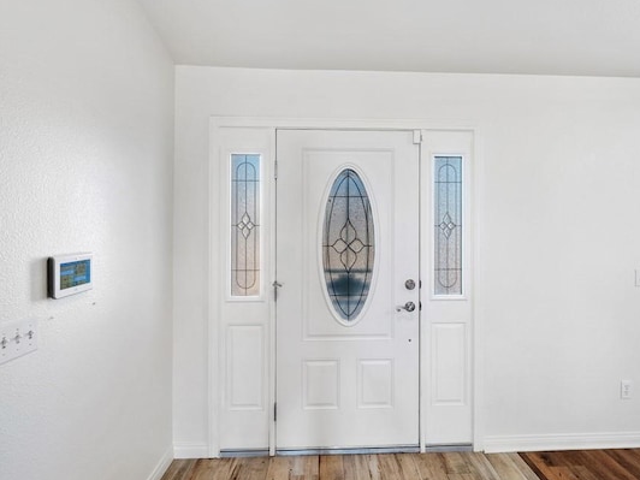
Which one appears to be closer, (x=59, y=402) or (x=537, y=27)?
(x=59, y=402)

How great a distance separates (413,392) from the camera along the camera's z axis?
2550mm

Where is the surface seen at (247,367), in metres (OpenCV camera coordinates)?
(-0.45, 0.80, 2.56)

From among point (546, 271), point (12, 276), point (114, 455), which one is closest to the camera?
point (12, 276)

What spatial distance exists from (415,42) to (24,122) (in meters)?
1.80

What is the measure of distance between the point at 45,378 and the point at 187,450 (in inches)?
59.7

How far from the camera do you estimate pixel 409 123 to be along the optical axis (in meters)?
2.47

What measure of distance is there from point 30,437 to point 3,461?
0.11 meters

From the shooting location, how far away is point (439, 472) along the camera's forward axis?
233 centimetres

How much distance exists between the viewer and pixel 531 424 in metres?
2.54

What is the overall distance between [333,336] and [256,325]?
49 cm

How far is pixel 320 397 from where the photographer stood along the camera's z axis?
2.56 m

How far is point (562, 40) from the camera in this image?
199cm

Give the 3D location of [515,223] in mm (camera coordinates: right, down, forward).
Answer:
(1286, -113, 2496)

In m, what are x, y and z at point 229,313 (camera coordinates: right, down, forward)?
(-0.57, 0.46, 2.55)

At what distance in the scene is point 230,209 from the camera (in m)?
2.53

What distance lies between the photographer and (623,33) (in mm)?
1891

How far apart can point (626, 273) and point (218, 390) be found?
2.76 meters

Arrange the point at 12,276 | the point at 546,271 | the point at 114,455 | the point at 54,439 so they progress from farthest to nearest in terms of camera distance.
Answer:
the point at 546,271 > the point at 114,455 > the point at 54,439 > the point at 12,276

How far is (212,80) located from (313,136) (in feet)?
2.37

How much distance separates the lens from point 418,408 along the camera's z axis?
2.55m

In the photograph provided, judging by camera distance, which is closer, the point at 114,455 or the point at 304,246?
the point at 114,455
